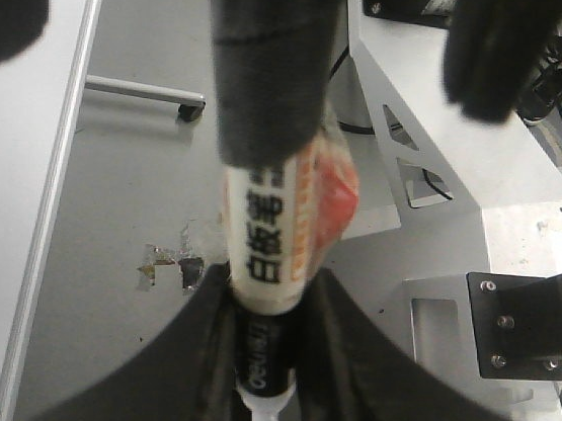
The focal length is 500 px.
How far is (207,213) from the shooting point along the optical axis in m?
1.165

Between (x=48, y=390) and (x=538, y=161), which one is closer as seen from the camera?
(x=538, y=161)

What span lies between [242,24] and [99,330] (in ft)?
3.394

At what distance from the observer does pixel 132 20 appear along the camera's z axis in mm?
1301

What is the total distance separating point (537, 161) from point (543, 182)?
2.4 centimetres

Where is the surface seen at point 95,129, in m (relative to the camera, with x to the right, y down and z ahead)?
(-0.442, -0.194, 1.173)

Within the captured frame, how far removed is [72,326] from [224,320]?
1.001 m

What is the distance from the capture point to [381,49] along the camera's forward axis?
435 mm

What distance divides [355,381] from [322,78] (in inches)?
1.78

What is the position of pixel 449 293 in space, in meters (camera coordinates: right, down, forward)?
(0.132, 0.065, 0.398)

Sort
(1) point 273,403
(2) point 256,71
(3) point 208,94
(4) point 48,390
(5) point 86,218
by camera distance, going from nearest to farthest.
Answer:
(2) point 256,71 < (1) point 273,403 < (4) point 48,390 < (5) point 86,218 < (3) point 208,94

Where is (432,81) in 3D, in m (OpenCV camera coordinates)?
(0.139, -0.119, 0.456)

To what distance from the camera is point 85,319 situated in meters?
1.005

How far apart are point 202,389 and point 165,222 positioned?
1089mm

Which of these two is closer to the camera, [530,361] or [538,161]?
[530,361]

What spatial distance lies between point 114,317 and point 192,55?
27.84 inches

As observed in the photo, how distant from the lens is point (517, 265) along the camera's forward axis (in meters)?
0.497

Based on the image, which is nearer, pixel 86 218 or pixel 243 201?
pixel 243 201

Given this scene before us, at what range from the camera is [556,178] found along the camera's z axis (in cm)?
53.1

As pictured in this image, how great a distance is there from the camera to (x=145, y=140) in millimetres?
1195

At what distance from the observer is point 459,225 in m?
0.526

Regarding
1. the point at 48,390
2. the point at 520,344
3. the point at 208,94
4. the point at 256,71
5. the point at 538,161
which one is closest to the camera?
the point at 256,71

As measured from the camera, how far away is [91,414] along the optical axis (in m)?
0.063
